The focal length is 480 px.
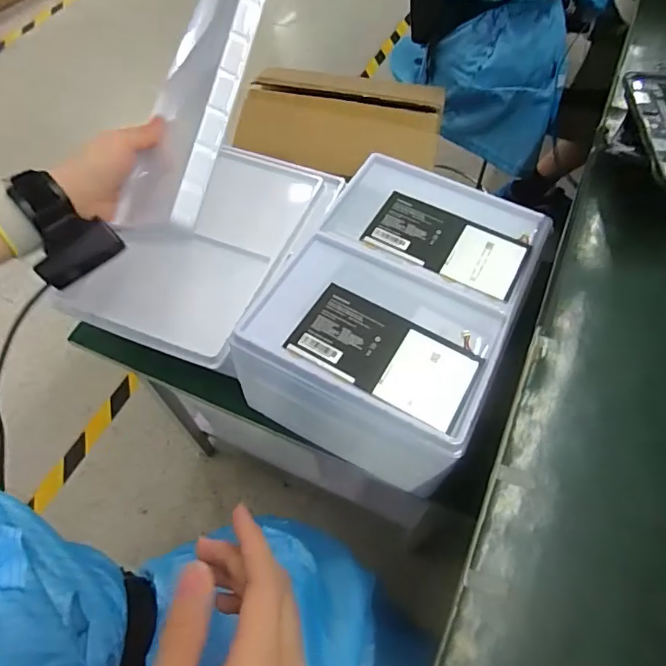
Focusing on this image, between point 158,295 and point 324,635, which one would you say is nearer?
point 324,635

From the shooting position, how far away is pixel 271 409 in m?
0.554

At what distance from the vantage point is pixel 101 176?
422 mm

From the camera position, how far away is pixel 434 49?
0.939m

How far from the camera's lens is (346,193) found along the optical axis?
603mm

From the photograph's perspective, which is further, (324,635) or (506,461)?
(324,635)

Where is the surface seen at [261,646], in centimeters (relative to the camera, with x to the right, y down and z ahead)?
(-3.2, 14.0, 21.5)

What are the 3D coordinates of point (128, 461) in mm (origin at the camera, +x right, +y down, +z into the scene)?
(-459, 287, 1084)

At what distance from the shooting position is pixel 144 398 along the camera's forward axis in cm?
115.7

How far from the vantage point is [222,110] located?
294 millimetres

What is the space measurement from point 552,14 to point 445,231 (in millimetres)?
563

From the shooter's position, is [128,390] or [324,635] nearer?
[324,635]

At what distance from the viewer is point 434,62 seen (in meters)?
0.955

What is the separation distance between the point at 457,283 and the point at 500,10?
0.614 meters

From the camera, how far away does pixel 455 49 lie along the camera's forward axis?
0.881m

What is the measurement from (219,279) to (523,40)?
687 millimetres

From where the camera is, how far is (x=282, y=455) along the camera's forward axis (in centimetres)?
95.7

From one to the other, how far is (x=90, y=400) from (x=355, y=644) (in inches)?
38.40

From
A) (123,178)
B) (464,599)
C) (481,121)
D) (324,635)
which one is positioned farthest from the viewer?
(481,121)

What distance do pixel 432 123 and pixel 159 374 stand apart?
1.948 feet

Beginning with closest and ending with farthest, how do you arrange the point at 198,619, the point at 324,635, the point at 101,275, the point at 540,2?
the point at 198,619, the point at 324,635, the point at 101,275, the point at 540,2

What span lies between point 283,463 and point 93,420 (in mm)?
479

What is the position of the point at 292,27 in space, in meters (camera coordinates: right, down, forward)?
(-0.183, -1.376, 2.172)
